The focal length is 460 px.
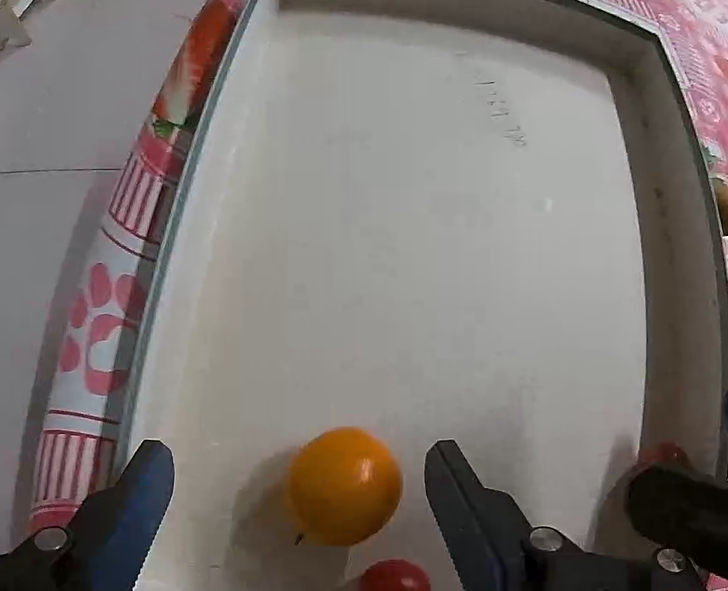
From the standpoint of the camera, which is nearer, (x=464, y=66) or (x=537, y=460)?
(x=537, y=460)

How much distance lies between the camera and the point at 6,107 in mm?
875

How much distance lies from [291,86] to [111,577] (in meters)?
0.200

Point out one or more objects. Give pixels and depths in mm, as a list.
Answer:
- small red tomato [395, 590]: 123 mm
- orange [343, 486]: 121 mm
- white tray [444, 237]: 176 mm

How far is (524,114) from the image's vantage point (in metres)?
0.198

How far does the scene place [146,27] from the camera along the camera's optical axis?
0.967m

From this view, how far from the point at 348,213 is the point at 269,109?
0.064 meters

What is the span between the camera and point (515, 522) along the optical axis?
8.2 centimetres

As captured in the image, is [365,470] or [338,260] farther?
[338,260]

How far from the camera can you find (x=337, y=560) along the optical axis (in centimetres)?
13.9

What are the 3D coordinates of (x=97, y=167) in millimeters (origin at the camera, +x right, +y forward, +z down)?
(-548, 824, -281)

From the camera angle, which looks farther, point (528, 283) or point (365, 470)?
point (528, 283)

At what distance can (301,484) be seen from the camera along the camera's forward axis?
4.77 inches

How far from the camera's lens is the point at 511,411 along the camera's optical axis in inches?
6.23

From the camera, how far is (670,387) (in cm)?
16.5

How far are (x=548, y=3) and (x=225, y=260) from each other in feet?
0.685

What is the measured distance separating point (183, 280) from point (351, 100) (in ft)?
0.363

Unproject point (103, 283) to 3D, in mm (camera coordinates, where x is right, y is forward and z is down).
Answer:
(-87, 138, -5)
